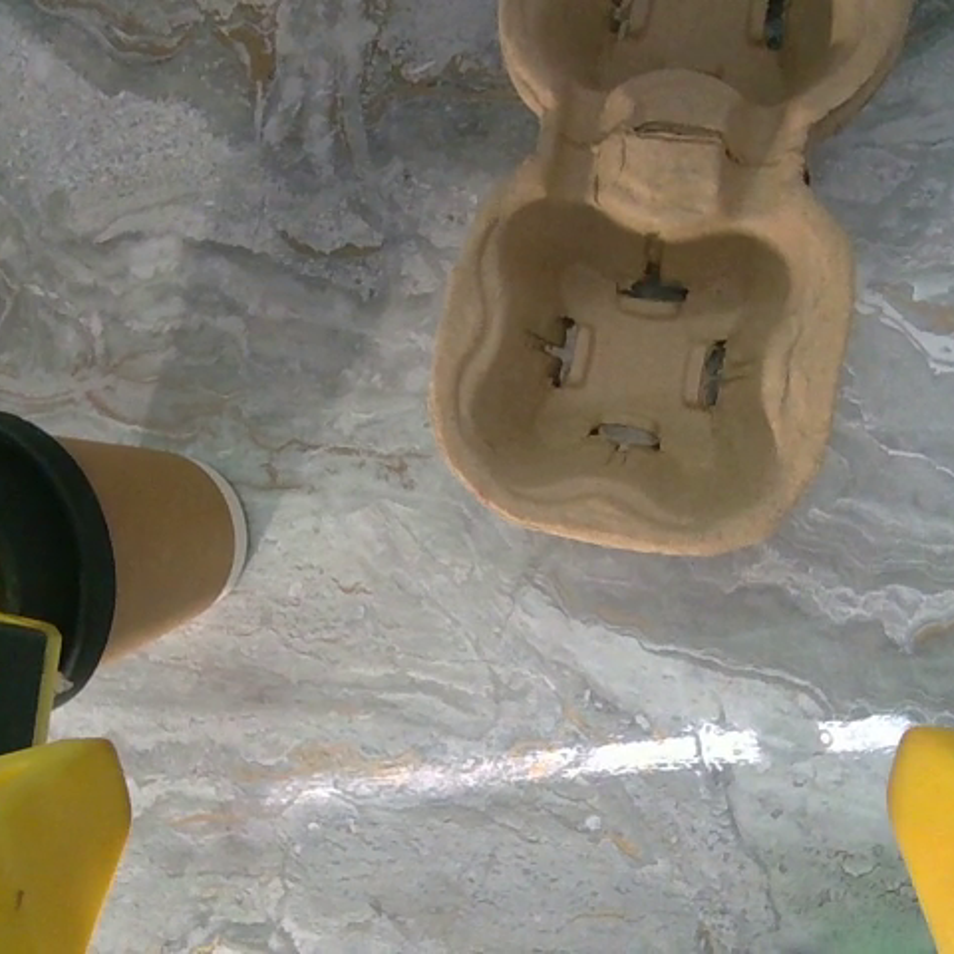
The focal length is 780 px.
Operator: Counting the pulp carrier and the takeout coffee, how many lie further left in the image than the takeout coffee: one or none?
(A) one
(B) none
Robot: (B) none
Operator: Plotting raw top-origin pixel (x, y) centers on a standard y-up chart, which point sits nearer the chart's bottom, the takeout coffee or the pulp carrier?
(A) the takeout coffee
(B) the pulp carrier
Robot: (B) the pulp carrier
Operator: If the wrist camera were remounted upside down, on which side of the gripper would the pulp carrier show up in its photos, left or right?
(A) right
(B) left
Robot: (B) left
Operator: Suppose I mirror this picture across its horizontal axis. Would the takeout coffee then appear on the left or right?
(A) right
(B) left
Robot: (B) left
